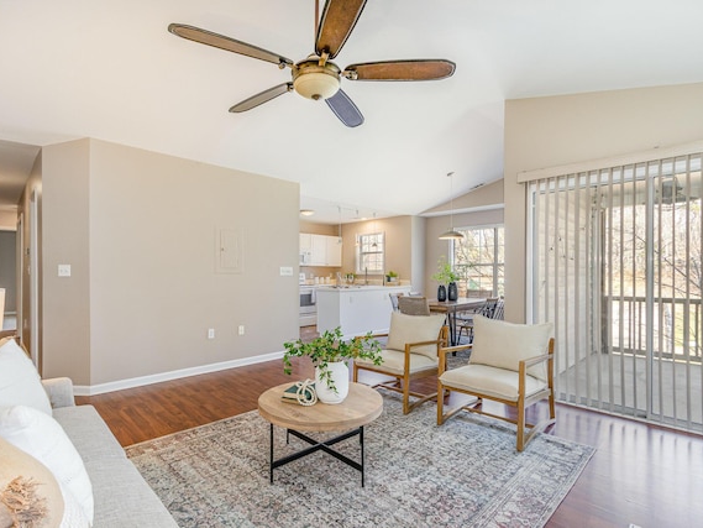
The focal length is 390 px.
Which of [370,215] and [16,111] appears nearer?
[16,111]

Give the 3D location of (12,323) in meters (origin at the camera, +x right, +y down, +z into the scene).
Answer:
(-7.22, 1.26, 7.96)

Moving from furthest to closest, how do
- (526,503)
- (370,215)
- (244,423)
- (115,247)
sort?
(370,215)
(115,247)
(244,423)
(526,503)

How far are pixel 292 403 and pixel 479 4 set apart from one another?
283 cm

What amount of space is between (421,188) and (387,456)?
5187 millimetres

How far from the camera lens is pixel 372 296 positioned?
23.8 feet

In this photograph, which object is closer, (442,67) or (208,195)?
(442,67)

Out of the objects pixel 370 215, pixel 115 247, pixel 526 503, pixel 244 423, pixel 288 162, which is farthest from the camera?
pixel 370 215

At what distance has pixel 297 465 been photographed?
7.94 ft

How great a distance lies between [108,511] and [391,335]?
113 inches

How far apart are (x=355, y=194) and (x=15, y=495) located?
6.04 m

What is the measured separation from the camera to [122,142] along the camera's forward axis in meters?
3.89

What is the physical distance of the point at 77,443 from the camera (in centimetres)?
173

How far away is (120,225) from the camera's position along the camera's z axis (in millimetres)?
3916

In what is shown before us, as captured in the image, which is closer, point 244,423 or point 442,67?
point 442,67

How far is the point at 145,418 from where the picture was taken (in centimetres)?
314

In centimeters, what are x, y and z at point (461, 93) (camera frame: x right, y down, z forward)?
(114, -177, 405)

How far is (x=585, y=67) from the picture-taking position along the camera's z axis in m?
3.19

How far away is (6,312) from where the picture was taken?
8.30 m

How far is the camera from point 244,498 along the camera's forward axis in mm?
2059

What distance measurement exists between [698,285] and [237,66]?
4.01 metres

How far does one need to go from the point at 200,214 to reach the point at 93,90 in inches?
65.3

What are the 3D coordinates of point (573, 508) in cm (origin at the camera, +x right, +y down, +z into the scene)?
(117, 129, 207)
